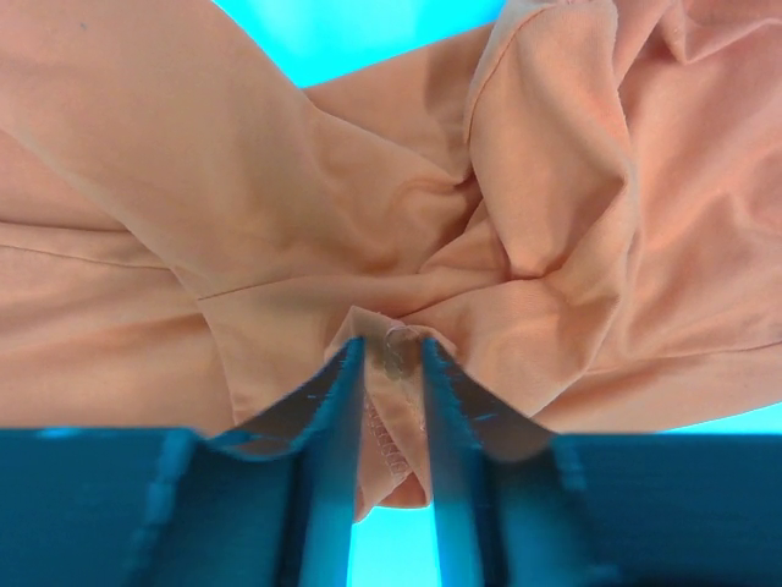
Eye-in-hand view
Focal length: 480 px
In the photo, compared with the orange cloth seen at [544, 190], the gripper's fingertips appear lower.
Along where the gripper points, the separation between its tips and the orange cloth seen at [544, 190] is 4.5 centimetres.
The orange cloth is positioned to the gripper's right.
